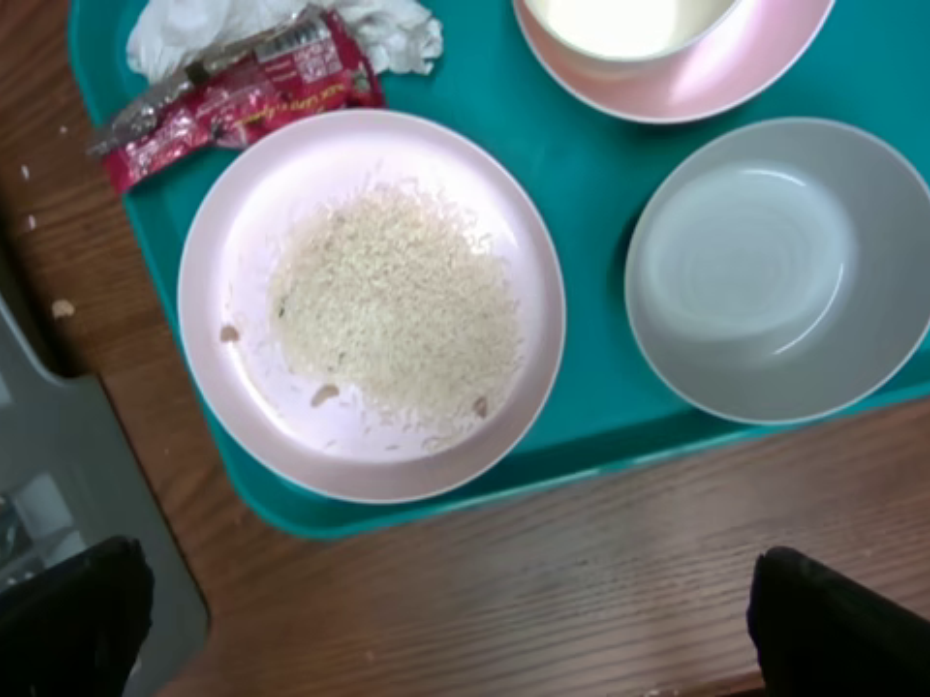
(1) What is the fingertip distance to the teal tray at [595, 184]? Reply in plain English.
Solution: From the end effector fingertips to the teal tray it is 23.4 centimetres.
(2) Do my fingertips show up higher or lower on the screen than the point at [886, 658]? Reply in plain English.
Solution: The fingertips are higher in the picture.
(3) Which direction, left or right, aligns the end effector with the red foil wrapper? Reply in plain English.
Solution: The lateral correction needed for the red foil wrapper is to the left.
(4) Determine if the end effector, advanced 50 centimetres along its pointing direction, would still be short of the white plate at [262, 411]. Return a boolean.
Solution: false
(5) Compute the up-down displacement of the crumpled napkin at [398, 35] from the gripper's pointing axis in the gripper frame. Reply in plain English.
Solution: On the wrist cam picture, the crumpled napkin is away from where the fingers aim, vertically, by 7.5 centimetres up.
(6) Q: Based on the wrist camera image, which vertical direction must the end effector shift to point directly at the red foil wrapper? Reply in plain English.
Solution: To point straight at the red foil wrapper, the robot's hand shifts in its camera picture up.
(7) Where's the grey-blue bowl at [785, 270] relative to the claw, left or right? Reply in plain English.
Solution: The grey-blue bowl is positioned to the gripper's right.
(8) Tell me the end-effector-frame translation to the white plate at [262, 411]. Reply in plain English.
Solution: In the gripper frame, the offset from the fingertips to the white plate at [262, 411] is 9.9 centimetres left, 10.0 centimetres down and 20.9 centimetres forward.
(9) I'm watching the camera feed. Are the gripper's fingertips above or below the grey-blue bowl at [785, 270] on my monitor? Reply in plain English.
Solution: In the image, the gripper's fingertips are below the grey-blue bowl at [785, 270].
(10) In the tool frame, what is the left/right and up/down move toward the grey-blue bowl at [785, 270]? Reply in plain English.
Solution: To center the grey-blue bowl at [785, 270] on the tool axis, the gripper moves 15.1 centimetres right and 2.0 centimetres down.
